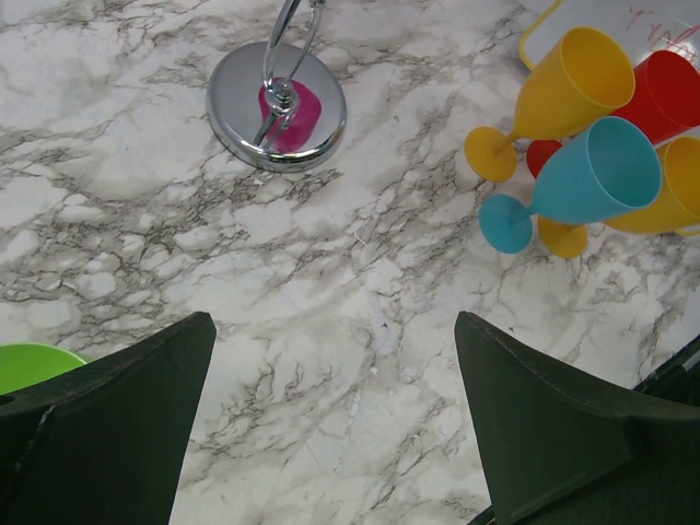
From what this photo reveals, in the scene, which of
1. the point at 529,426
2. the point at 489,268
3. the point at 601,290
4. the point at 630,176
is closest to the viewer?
the point at 529,426

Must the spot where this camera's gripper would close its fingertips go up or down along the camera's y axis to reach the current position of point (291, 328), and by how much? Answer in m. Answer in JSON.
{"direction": "down", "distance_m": 0.040}

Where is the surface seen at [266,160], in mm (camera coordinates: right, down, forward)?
(-88, -109, 432)

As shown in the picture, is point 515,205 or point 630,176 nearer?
point 630,176

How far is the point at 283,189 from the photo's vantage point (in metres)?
0.444

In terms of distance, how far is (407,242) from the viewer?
18.61 inches

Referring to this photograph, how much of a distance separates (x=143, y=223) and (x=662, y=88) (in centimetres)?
53.1

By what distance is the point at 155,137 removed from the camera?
41.7 cm

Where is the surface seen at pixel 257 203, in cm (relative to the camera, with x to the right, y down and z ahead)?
(-9.7, -6.4, 43.2)

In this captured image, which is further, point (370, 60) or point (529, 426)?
point (370, 60)

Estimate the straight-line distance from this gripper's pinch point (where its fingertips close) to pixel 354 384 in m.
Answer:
0.287

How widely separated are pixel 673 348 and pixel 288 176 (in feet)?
1.755

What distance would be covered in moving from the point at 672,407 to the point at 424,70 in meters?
0.542

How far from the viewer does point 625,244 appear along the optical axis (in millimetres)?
568

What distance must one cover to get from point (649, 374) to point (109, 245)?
2.056 ft

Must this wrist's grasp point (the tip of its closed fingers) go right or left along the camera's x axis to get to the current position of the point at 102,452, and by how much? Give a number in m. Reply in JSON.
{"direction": "left", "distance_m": 0.042}

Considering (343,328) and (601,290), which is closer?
(343,328)

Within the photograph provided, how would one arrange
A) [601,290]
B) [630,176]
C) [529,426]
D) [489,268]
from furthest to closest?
[601,290], [489,268], [630,176], [529,426]

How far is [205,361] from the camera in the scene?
0.463ft

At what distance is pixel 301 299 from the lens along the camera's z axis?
42.3cm

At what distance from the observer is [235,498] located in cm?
36.7

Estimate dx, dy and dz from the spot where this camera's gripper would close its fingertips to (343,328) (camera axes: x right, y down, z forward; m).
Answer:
(-0.003, 0.042, 0.280)

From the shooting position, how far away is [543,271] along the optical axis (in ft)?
1.697

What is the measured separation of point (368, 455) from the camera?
0.408 meters

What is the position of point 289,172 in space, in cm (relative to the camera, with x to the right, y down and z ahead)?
(-6.7, -10.0, 45.0)

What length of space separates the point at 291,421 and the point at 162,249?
0.652ft

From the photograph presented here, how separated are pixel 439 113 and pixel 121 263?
1.286 ft
